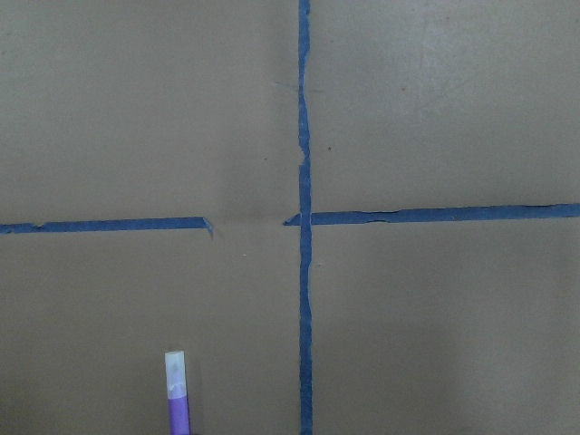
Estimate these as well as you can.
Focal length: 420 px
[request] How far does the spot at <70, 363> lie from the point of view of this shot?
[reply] Approximately 384 mm.
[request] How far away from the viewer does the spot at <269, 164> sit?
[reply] Approximately 356 mm.
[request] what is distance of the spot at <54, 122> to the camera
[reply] Approximately 416 mm.
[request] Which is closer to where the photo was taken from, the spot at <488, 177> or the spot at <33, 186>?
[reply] The spot at <488, 177>.
